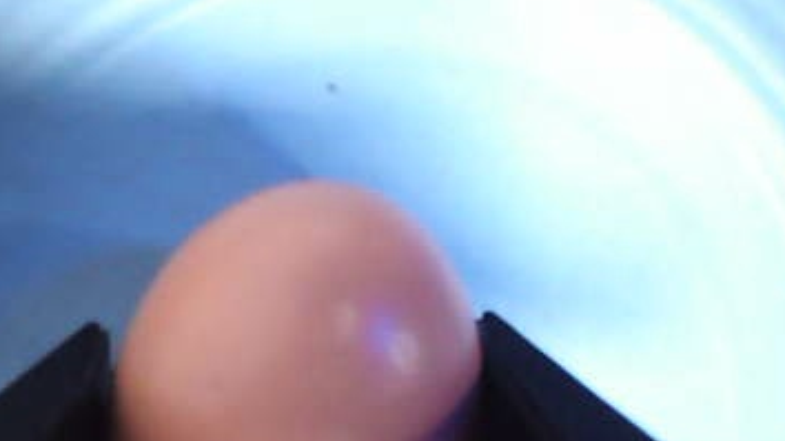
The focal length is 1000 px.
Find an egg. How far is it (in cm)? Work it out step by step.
Location: (300, 368)
Endpoints: (114, 404), (475, 413)
Span in the image = √((475 - 114)² + (413 - 404)²) = 361 px
True span ≈ 4.0 cm
Distance = focal length × true span / span in the image = 1000 × 4.0 / 361 = 11.1 cm
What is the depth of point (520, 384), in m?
0.106
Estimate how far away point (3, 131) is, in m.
0.156
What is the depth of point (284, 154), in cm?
17.5
